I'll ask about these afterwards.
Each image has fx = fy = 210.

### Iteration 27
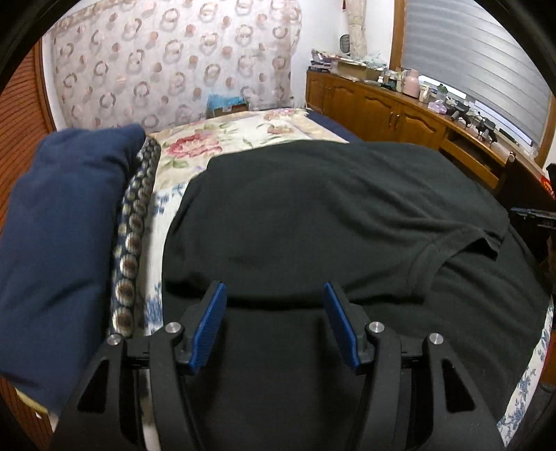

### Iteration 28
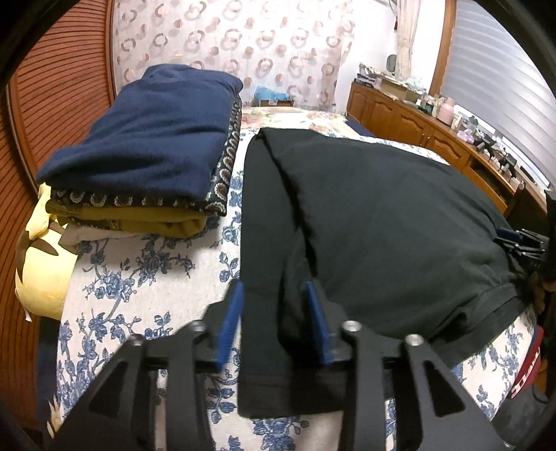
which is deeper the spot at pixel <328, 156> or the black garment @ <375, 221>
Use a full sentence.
When the spot at pixel <328, 156> and the black garment @ <375, 221> are compared by camera distance, the farther is the spot at pixel <328, 156>.
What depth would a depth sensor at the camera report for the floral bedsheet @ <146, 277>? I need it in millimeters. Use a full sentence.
The floral bedsheet @ <146, 277> sits 139 mm from the camera.
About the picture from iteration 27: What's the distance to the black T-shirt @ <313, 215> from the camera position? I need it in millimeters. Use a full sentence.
The camera is separated from the black T-shirt @ <313, 215> by 192 mm.
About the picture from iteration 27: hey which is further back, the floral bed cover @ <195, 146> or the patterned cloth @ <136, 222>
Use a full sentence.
Of the two, the floral bed cover @ <195, 146> and the patterned cloth @ <136, 222>, the farther is the floral bed cover.
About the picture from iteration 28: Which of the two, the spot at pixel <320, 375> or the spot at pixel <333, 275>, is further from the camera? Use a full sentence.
Of the spot at pixel <320, 375> and the spot at pixel <333, 275>, the camera is farther from the spot at pixel <333, 275>.
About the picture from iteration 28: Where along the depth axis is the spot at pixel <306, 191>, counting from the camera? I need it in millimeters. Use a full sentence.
Seen from the camera, the spot at pixel <306, 191> lies at a depth of 204 mm.
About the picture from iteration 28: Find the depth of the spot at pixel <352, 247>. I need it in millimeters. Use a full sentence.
By my estimate, the spot at pixel <352, 247> is 167 mm from the camera.
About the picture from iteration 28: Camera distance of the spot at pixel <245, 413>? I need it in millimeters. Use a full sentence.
From the lens, the spot at pixel <245, 413> is about 88 mm away.
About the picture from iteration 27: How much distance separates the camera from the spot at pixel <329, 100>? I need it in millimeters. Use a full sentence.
Looking through the camera, the spot at pixel <329, 100> is about 1686 mm away.
